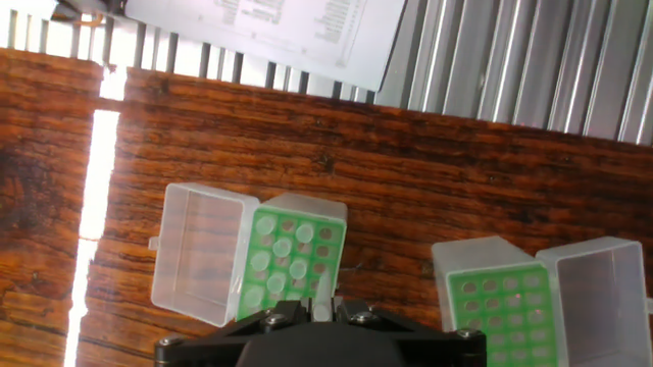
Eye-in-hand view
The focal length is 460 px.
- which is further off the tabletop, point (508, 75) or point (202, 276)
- Point (202, 276)
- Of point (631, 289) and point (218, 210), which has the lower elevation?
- Point (218, 210)
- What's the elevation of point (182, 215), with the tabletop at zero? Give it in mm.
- Approximately 74 mm
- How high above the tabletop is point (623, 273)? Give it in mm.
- Approximately 73 mm
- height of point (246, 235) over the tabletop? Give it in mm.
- Approximately 132 mm
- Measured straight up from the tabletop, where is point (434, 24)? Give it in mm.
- Approximately 0 mm
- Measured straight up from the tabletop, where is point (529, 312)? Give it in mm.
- Approximately 137 mm
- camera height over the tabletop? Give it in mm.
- Approximately 546 mm
